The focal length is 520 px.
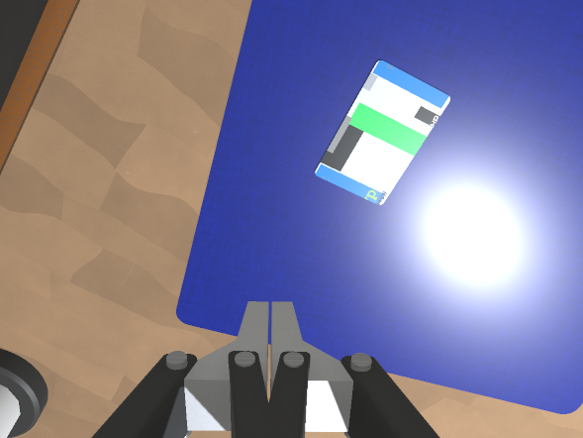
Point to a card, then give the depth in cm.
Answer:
[381,133], 34.1 cm

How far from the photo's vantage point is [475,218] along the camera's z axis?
0.370 metres

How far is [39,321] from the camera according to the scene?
1.362ft

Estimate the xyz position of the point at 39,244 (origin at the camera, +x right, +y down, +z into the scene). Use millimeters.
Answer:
(-187, 19, 382)

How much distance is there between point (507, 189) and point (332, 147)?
12.6cm

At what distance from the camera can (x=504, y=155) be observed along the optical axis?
1.143 feet

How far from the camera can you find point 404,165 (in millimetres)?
351

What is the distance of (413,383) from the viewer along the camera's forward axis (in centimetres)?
44.3

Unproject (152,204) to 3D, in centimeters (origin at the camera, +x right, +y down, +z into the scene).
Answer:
(-9.8, -1.0, 36.7)

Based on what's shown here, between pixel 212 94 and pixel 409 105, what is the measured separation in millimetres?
126

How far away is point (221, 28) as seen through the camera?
1.023 feet

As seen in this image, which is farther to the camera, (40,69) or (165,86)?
(40,69)

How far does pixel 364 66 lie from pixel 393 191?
89mm

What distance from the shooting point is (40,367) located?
0.438 meters

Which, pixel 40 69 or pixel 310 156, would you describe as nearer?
pixel 310 156

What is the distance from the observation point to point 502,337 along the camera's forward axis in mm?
420

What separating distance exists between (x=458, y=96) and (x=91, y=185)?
0.832 ft

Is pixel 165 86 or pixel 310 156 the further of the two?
pixel 310 156
